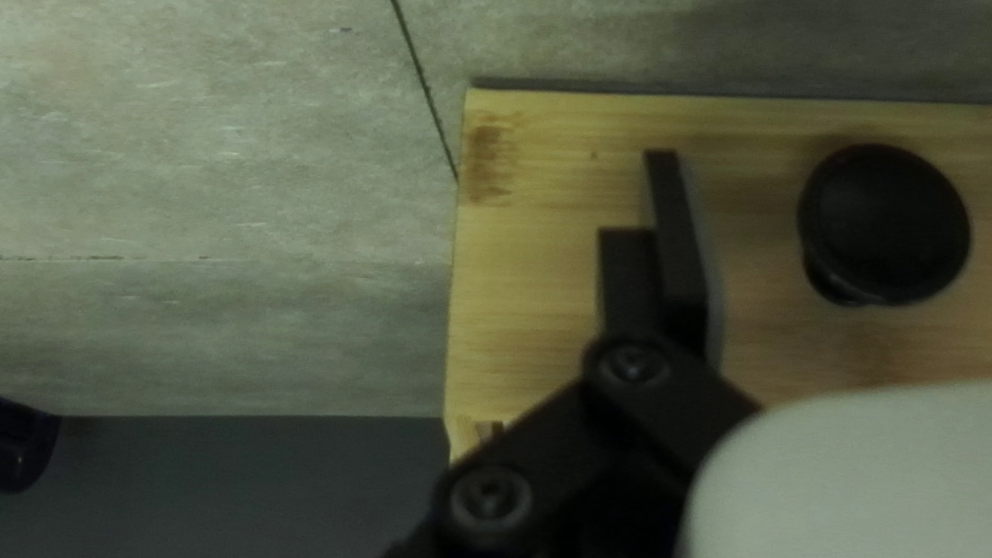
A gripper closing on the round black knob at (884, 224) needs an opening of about 3.3 cm.
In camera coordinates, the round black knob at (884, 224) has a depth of 18.6 cm.
